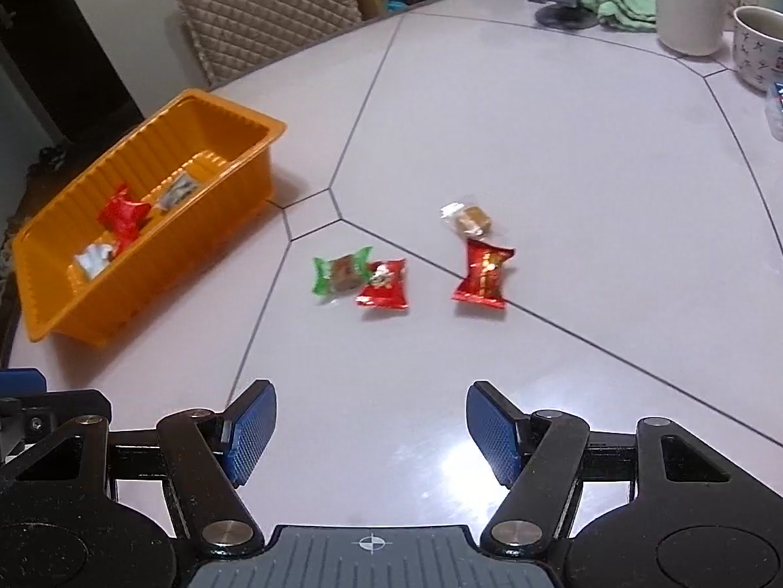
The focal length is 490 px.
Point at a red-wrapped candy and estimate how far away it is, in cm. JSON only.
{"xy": [121, 216], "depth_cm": 46.1}
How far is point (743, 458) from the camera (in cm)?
19.6
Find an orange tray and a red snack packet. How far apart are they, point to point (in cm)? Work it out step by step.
Orange tray: at (205, 136), depth ≈ 52.7 cm
Red snack packet: at (480, 288), depth ≈ 30.4 cm
Offset across the image ≈ 30.5 cm
Depth offset = 52.7 - 30.4 = 22.3 cm
Straight-line distance = √(offset across the image² + depth offset²) = √(30.5² + 22.3²) = 37.8 cm
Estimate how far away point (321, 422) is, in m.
0.290
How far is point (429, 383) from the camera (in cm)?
28.8
